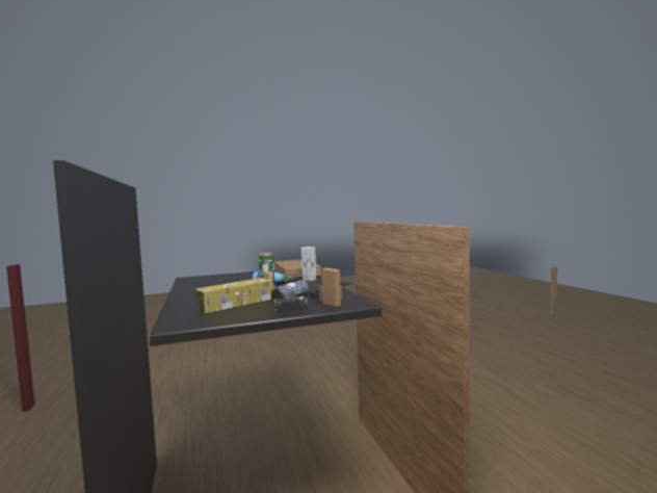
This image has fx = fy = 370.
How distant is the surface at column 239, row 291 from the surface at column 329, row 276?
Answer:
roughly 10.9in
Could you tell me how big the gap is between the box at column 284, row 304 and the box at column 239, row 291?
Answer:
roughly 3.9in
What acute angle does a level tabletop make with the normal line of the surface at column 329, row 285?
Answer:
roughly 0°
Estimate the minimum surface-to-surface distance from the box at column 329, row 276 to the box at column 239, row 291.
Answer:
roughly 7.1in
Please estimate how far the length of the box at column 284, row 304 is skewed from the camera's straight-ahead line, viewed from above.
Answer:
roughly 78°
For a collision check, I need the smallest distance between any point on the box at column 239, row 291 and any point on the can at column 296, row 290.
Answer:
roughly 1.8in
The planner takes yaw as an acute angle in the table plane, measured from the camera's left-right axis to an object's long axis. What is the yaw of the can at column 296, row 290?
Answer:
roughly 58°
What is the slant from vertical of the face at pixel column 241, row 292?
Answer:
roughly 0°
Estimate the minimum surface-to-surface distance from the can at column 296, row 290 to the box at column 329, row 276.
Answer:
roughly 3.1in
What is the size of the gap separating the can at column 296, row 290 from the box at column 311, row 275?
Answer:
roughly 9.5in
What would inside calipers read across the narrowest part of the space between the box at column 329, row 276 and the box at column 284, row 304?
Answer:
roughly 2.2in
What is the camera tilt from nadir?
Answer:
roughly 84°
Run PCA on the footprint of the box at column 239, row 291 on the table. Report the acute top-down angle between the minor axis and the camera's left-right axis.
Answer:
roughly 48°
